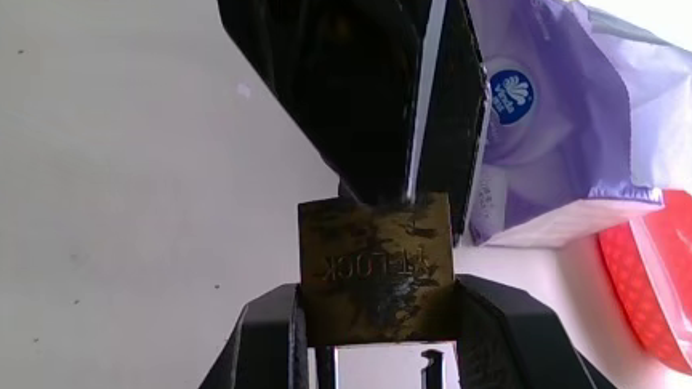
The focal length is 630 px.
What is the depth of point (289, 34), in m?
0.090
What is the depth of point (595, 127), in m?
0.273
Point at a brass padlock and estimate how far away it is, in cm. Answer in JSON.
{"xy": [375, 264], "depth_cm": 9.9}
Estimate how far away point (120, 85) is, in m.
0.223
